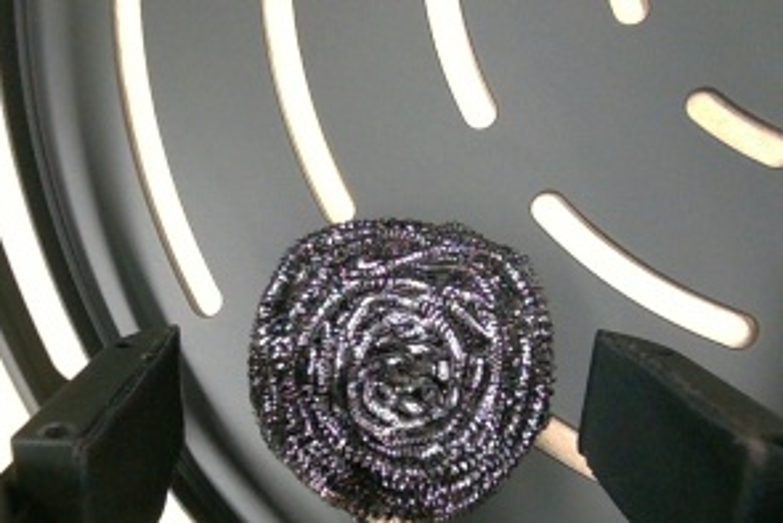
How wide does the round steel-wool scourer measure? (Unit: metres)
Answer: roughly 0.057 meters
